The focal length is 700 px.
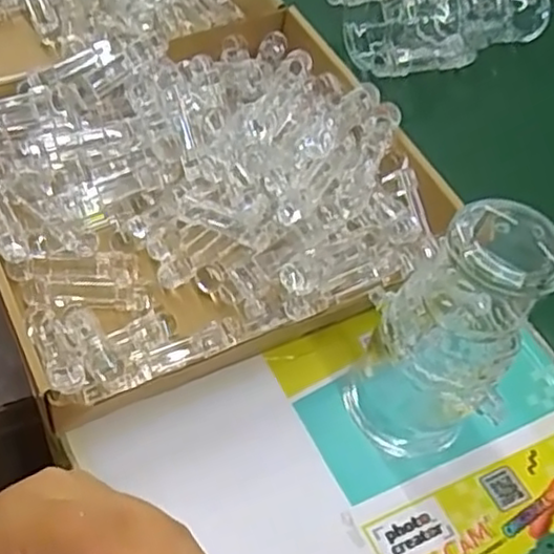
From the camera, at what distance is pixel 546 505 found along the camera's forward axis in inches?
17.75

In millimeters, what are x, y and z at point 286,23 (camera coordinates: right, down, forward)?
(4, -213, 625)

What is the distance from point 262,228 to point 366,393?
0.135 m

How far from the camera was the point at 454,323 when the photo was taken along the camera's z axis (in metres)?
0.374

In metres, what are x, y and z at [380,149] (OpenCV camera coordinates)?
(0.071, -0.090, 0.535)

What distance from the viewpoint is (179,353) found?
0.447m

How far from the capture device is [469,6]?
2.252 ft

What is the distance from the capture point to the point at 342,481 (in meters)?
0.444

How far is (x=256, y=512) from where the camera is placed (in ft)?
1.395

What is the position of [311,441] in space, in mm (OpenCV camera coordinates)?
(20, 108, 456)

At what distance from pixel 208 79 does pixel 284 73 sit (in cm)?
6.0

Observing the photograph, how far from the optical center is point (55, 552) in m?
0.181

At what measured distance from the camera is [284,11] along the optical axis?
62.3 cm

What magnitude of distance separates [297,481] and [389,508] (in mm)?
58

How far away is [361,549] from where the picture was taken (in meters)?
0.420

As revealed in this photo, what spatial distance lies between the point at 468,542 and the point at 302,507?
0.100 meters

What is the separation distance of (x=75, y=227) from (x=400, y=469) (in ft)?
0.896
